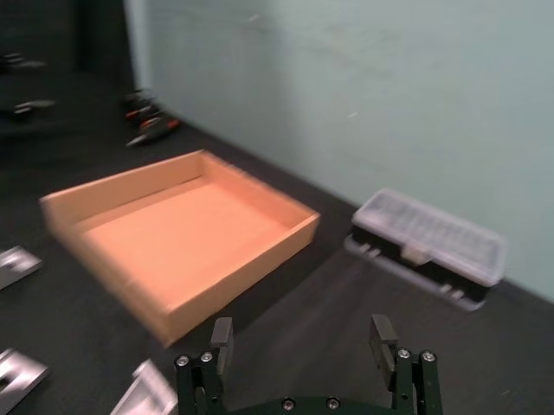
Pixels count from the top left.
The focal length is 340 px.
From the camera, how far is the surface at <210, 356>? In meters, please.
0.136 m.
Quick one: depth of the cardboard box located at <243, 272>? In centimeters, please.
30.6 cm.
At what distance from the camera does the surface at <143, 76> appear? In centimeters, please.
112.2 cm.
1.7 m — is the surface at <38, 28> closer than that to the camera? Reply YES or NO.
YES.
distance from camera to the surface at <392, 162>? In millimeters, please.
714 mm.
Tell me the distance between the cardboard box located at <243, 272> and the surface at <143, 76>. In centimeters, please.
103.9 cm.
